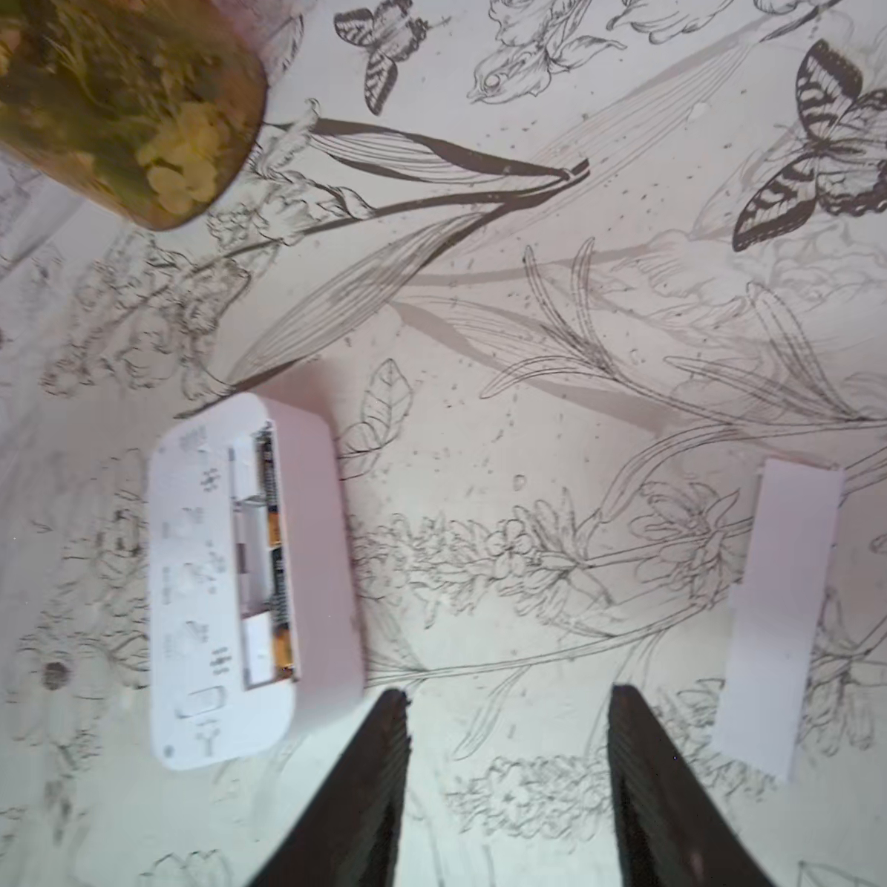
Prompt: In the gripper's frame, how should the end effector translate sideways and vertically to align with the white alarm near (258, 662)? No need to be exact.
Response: Move the gripper 97 mm left and 74 mm down.

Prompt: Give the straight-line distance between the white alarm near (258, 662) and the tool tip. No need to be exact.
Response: Looks like 142 mm.

